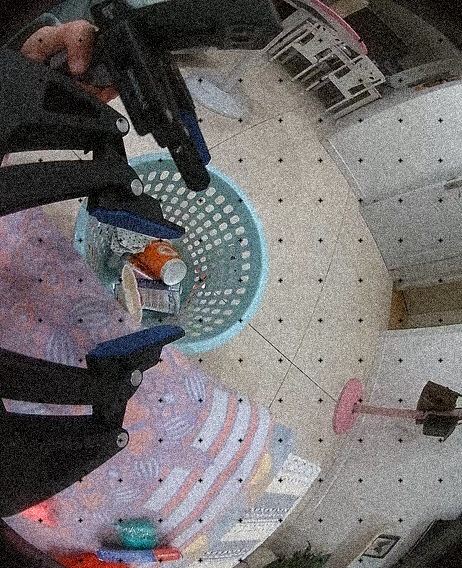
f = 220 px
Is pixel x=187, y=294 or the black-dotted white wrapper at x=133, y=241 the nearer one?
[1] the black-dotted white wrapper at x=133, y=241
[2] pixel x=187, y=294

1

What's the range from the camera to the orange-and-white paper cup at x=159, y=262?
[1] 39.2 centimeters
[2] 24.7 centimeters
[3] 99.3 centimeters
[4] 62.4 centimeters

1

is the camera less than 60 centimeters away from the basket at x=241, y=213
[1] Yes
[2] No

1

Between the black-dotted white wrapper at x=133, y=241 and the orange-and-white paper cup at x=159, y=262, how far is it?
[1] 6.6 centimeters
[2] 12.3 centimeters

1

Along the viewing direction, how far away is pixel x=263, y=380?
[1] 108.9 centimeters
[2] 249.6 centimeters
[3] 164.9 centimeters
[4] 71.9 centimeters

4

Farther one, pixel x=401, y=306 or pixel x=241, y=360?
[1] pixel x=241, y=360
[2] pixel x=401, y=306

2

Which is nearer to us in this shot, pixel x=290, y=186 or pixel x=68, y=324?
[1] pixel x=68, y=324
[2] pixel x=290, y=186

1

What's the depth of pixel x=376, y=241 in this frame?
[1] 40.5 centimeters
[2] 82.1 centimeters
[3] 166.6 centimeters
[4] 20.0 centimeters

3

